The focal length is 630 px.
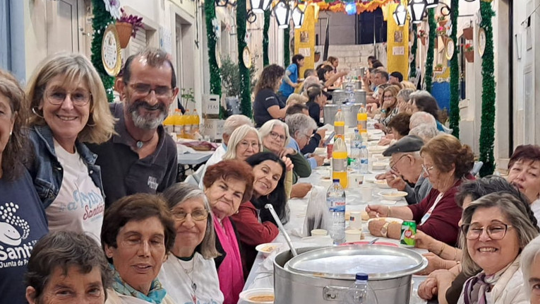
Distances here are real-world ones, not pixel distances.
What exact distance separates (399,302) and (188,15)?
13490mm

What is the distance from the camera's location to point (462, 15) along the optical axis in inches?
502

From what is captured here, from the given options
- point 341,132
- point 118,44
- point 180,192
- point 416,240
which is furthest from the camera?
point 341,132

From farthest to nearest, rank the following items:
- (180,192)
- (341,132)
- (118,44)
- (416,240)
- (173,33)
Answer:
(173,33)
(341,132)
(118,44)
(416,240)
(180,192)

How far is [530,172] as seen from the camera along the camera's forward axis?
3539mm

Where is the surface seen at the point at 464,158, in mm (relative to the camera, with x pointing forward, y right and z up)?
(3575, 1106, -38)

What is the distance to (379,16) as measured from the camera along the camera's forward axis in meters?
26.1

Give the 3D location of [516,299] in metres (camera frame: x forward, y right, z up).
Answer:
(1.79, 0.71, -0.43)

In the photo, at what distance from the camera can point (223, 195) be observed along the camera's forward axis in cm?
297

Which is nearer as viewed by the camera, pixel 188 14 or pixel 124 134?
pixel 124 134

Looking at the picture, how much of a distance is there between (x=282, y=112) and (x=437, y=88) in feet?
17.6

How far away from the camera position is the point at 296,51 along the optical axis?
23069 millimetres

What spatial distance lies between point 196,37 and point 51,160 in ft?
43.7

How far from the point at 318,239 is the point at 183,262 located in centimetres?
135

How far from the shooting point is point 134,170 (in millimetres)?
2808

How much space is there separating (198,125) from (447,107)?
205 inches

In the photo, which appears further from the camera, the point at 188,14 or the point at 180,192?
the point at 188,14

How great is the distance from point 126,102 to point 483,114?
478 cm

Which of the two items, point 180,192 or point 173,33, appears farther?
point 173,33

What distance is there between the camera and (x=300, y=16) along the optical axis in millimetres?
12301

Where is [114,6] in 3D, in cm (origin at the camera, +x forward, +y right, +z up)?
(414, -100, 93)

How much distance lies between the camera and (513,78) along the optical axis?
9.55 metres

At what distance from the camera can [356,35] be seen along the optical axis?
2631 centimetres
